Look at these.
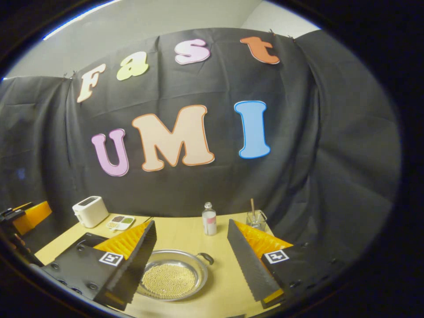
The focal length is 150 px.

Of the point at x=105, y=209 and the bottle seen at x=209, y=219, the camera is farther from the point at x=105, y=209.
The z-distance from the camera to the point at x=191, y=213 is 29.1 in.
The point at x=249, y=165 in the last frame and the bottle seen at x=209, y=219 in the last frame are 13.4 in apart.
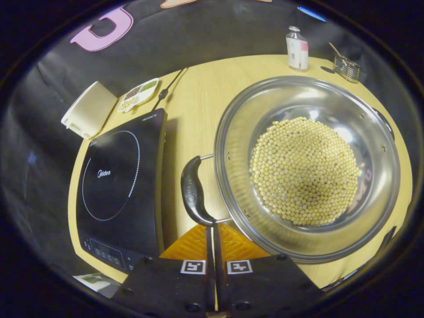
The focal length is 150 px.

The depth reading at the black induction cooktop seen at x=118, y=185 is 7.5 in.
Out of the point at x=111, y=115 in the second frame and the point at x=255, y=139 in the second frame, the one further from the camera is the point at x=111, y=115 in the second frame.
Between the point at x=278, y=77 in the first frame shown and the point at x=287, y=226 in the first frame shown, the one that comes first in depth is the point at x=278, y=77 in the first frame shown.
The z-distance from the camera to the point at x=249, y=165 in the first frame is 26.6 in.
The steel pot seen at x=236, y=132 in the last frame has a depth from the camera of 6.9 in.
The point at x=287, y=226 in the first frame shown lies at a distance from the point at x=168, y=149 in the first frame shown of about 35.1 in.
